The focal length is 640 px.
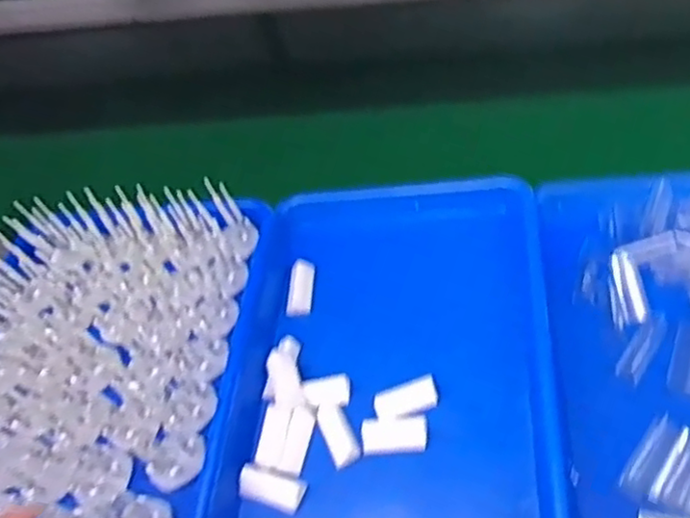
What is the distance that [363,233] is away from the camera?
0.61 metres

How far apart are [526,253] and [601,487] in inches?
7.63

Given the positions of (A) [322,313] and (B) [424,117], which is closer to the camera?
(A) [322,313]

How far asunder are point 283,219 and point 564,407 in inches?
12.00

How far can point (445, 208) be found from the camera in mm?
596

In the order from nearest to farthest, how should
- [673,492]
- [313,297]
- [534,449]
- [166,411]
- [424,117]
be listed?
[673,492] < [534,449] < [166,411] < [313,297] < [424,117]

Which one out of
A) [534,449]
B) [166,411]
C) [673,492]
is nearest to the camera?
[673,492]

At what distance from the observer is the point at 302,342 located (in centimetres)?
56.3

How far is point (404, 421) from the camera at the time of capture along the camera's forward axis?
49.2 cm

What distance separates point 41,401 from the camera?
572mm

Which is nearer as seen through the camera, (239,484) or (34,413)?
(239,484)

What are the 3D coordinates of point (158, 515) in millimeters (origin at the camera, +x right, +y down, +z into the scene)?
(-120, 171, 487)

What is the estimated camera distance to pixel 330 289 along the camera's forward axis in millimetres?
594

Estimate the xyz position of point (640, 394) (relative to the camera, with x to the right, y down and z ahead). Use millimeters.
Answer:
(221, 102, 458)

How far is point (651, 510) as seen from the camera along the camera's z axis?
409 mm

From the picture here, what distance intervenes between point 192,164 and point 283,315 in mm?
305

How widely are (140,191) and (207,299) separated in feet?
0.38

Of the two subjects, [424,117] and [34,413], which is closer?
[34,413]

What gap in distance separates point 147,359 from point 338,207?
203 millimetres

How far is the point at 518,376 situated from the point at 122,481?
0.30 meters

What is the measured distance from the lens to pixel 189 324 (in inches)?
22.67

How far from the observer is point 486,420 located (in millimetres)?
480

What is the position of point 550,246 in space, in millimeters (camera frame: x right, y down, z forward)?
(181, -10, 541)
